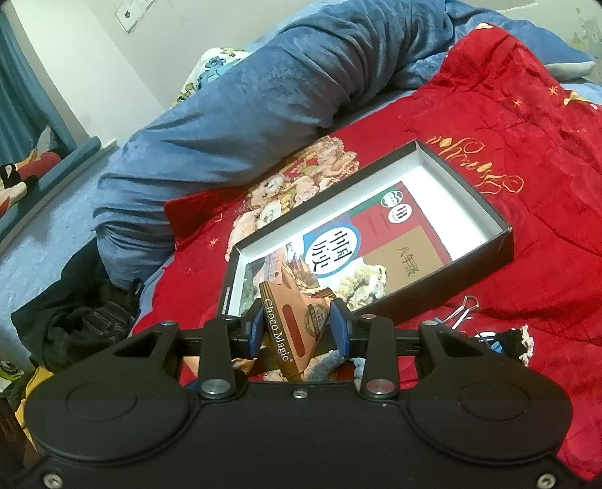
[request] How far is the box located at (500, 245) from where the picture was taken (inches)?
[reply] 7.0 inches.
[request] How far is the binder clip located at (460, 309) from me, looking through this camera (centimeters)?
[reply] I'd estimate 19.7 centimeters.
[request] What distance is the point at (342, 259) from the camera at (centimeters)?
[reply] Approximately 32.5 centimeters.
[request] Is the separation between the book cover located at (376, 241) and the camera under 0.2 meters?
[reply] No.
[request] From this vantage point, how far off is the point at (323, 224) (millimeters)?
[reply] I'd say 395 millimeters.
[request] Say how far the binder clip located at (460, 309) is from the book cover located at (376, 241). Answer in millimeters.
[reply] 134 millimeters
